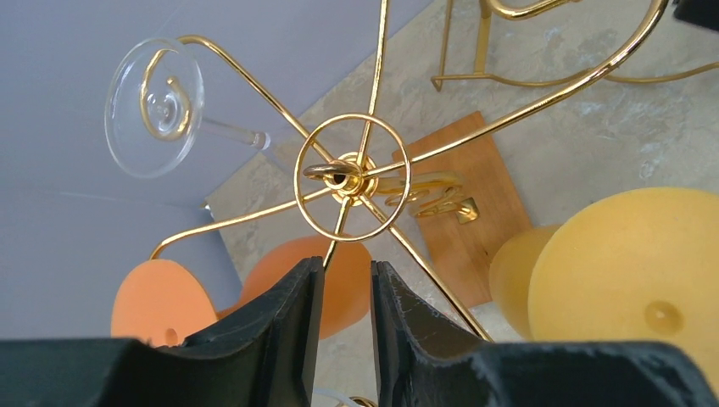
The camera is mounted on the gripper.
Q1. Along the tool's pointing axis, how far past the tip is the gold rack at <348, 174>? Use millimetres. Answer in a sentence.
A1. Measured along the approach axis, the fingertips are short of the gold rack at <348, 174> by 31 mm.

